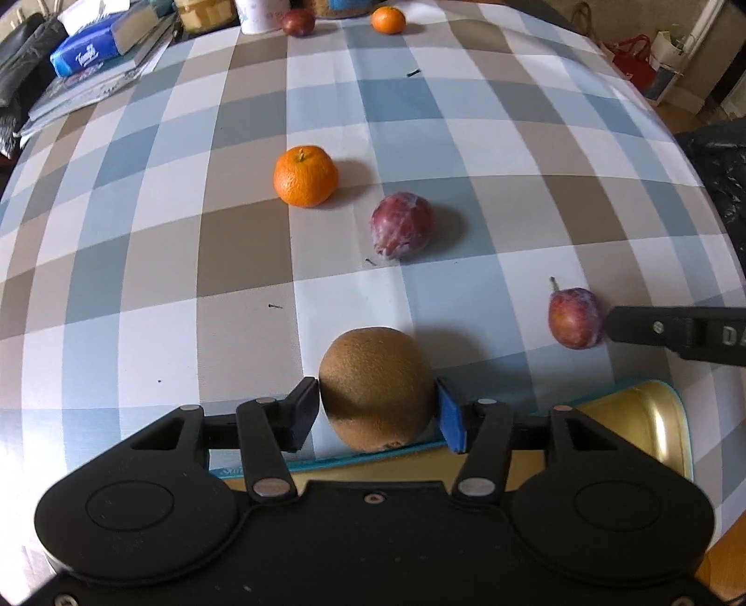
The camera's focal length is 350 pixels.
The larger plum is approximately 0.037 m in width.
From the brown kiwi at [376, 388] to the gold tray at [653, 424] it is 0.200 m.
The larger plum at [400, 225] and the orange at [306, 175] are 0.065 m apart.
